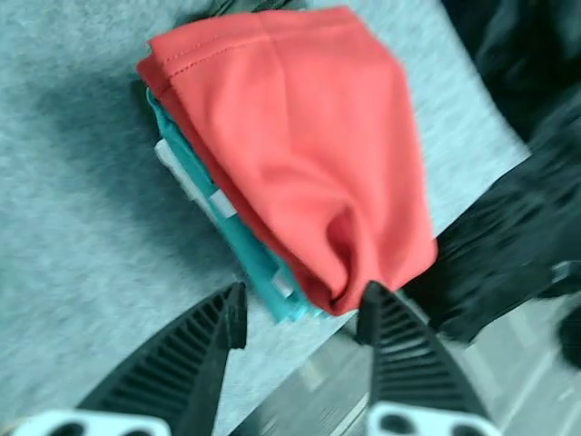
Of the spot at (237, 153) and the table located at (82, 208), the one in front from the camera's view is the spot at (237, 153).
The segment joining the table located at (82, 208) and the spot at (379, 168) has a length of 0.175 metres.
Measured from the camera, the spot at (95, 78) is 0.252 metres away.
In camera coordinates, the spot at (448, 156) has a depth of 0.364 metres.
